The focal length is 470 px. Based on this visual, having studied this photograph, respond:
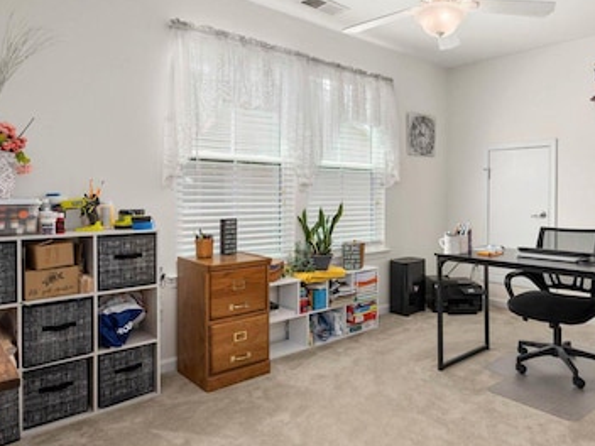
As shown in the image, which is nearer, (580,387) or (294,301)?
(580,387)

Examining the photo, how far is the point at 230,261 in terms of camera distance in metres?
3.32

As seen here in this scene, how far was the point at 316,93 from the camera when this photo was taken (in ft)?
13.8

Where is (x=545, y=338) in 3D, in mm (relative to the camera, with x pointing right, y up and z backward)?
(2137, -1009, -3720)

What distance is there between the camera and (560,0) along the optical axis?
331 centimetres

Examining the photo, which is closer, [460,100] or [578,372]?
[578,372]

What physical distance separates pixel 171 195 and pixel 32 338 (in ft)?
4.03

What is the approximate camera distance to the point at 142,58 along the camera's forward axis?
11.3ft

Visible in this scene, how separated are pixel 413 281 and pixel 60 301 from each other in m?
3.09

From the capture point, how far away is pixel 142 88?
11.3 feet

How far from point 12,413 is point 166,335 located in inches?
40.1

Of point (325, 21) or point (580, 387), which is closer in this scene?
point (580, 387)

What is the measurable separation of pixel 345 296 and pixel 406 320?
2.70ft

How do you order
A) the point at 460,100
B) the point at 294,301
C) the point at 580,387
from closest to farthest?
1. the point at 580,387
2. the point at 294,301
3. the point at 460,100

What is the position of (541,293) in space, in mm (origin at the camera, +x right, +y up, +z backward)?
(1757, -511, -3099)

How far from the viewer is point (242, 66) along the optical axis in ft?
12.2

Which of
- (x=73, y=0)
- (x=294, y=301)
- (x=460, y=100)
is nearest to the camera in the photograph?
(x=73, y=0)

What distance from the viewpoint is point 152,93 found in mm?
3480

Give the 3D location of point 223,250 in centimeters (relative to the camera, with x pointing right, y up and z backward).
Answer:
(-49, -20, -356)

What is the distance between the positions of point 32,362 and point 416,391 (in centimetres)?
212

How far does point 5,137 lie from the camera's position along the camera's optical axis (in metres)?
2.73

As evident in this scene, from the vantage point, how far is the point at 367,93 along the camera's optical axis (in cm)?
451

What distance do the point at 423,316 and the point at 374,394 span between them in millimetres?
1870
